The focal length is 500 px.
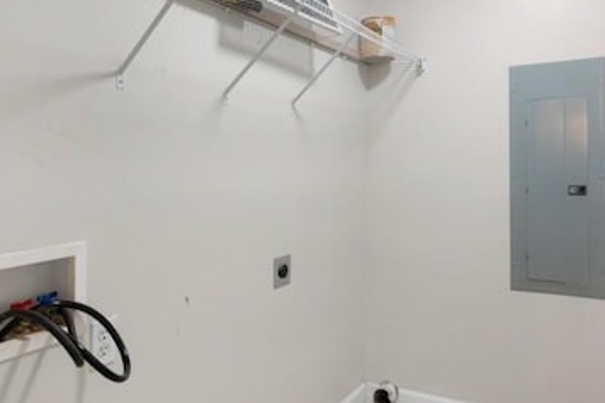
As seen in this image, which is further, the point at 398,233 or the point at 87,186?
the point at 398,233

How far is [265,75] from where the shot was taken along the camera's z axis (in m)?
1.87

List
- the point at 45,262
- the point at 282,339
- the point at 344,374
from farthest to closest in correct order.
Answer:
the point at 344,374 → the point at 282,339 → the point at 45,262

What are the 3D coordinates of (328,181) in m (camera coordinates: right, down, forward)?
(0.13, -0.10, 2.32)

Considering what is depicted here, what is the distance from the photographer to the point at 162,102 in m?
1.46

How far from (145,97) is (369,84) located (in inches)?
58.5

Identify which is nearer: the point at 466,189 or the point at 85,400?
the point at 85,400

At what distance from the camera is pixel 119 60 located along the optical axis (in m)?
1.33

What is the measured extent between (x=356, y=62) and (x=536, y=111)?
90 centimetres

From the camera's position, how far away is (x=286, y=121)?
6.57 ft

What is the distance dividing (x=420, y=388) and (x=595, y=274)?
1.02m

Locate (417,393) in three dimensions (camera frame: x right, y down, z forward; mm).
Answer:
(590, 973, 2556)

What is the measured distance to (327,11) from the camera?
167 cm

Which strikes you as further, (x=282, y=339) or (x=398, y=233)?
(x=398, y=233)

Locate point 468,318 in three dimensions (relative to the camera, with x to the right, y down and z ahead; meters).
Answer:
(0.81, 0.57, 2.42)

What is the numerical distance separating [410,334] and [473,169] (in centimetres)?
90

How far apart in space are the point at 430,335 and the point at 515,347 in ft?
1.33

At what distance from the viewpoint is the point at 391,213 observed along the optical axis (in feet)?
8.53

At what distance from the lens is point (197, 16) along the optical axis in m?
1.56

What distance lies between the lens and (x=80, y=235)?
1267mm

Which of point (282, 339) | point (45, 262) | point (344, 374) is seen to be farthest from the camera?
point (344, 374)

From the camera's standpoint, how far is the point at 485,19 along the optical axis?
2301 mm

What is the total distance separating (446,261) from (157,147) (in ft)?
5.17
